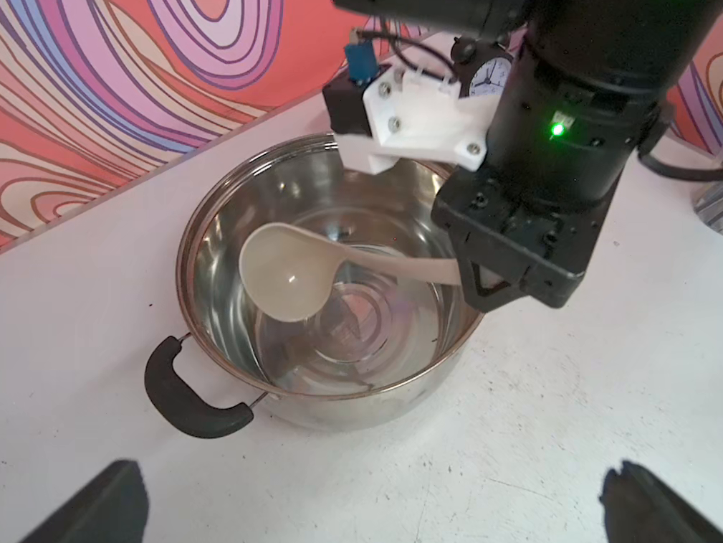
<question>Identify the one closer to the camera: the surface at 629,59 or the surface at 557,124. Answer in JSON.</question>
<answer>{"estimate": "surface at 629,59"}</answer>
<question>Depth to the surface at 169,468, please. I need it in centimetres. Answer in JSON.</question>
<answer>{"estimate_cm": 41.8}</answer>
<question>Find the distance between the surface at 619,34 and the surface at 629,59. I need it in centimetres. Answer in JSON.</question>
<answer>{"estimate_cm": 0.9}</answer>
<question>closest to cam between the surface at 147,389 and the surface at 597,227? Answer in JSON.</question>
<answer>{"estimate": "surface at 597,227"}</answer>
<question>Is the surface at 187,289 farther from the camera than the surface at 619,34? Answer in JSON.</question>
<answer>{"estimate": true}</answer>
